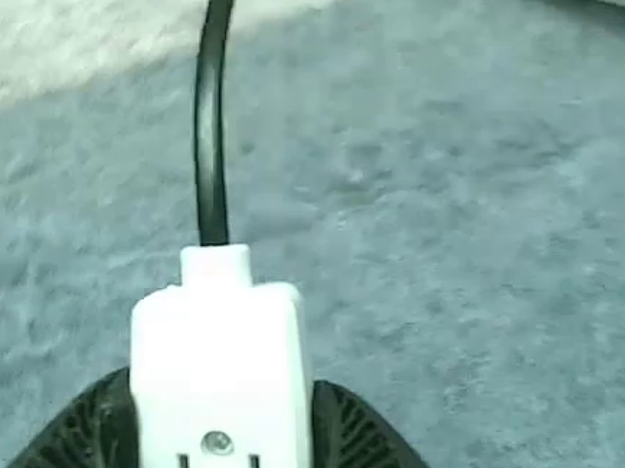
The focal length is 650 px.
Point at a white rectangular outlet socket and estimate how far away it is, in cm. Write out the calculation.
Position in the image: (218, 362)
Edges: (137, 413), (308, 413)
Apparent size = 308 - 137 = 171 px
Real size ≈ 3.1 cm
Distance from the camera = focal length * real size / apparent size = 650 * 3.1 / 171 = 11.8 cm
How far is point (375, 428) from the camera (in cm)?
11.4
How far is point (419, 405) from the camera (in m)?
0.201
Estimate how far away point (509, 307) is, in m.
0.196
